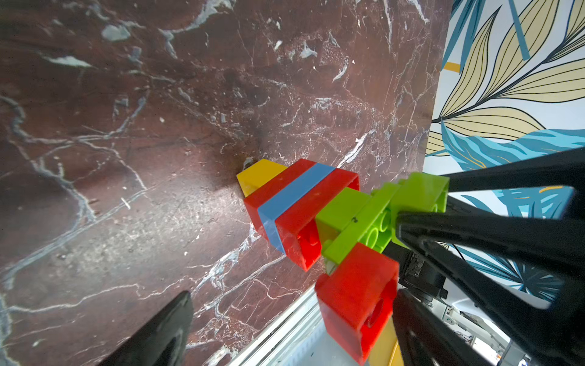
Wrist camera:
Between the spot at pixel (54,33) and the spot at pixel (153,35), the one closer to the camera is the spot at pixel (54,33).
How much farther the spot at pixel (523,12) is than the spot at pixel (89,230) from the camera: 28 centimeters.
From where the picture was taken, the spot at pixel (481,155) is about 52 centimeters away.
